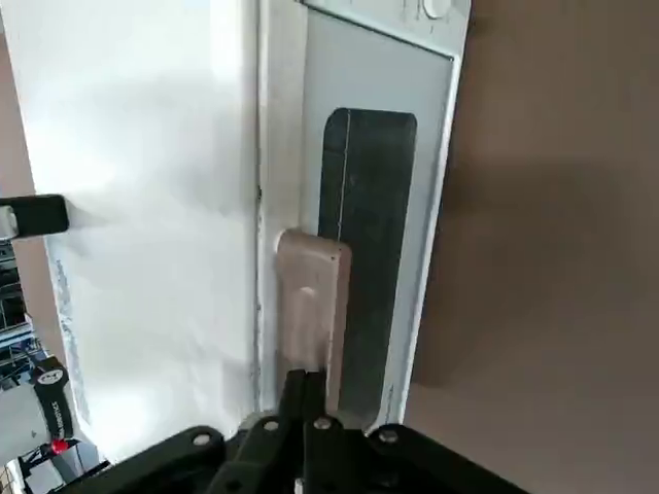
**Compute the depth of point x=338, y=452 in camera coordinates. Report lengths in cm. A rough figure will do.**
9 centimetres.

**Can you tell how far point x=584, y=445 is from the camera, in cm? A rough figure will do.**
27 centimetres.

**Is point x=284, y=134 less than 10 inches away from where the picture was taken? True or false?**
True.

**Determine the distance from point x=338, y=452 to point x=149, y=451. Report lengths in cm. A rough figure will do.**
5 centimetres.

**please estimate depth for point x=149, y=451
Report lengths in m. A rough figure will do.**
0.10 metres.

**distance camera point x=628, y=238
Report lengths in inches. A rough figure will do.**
9 inches.

